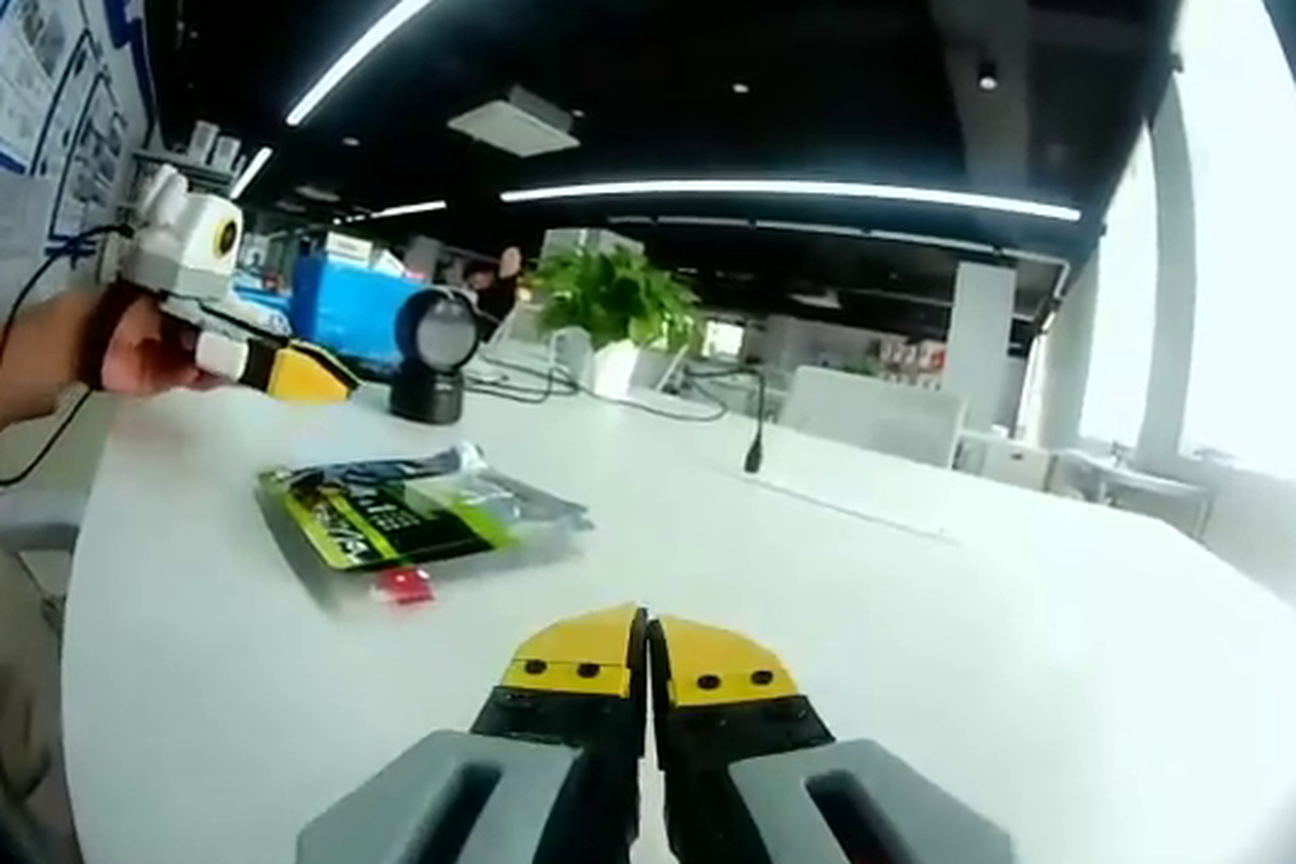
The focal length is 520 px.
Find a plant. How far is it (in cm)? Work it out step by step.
Pixel: (616, 296)
Opposite edges: (545, 298), (696, 298)
Apparent size = 696 - 545 = 151 px
Physical size ≈ 31.3 cm
Distance from the camera = focal length × physical size / apparent size = 520 × 31.3 / 151 = 107.8 cm
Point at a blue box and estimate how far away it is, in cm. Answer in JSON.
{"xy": [342, 303], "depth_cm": 68.9}
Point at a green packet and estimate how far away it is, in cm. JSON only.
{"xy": [372, 516], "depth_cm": 20.2}
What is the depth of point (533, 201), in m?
5.250
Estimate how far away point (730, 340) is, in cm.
520.1
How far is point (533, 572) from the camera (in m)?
0.235
